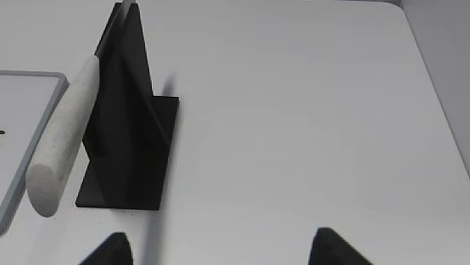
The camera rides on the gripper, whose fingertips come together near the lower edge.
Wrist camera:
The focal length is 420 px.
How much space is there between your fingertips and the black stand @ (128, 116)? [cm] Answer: 27.0
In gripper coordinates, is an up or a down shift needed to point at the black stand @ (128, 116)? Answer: down
